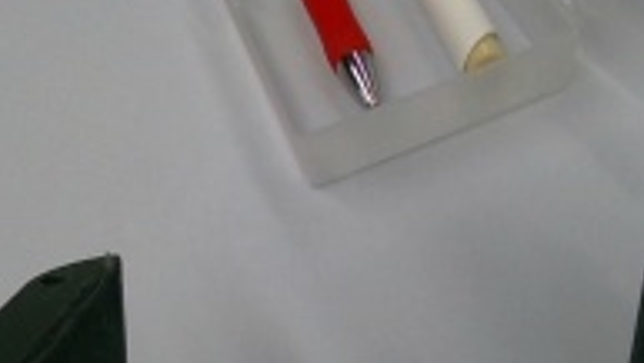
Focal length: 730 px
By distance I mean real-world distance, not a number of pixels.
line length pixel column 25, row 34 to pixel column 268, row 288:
12 centimetres.
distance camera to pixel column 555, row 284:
15 centimetres.
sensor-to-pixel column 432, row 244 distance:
16 centimetres.
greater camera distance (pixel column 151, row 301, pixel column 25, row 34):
Pixel column 25, row 34.
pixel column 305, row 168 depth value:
18 centimetres.
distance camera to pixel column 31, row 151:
20 centimetres.
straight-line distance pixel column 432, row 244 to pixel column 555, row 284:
3 centimetres.
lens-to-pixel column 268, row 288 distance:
16 centimetres.
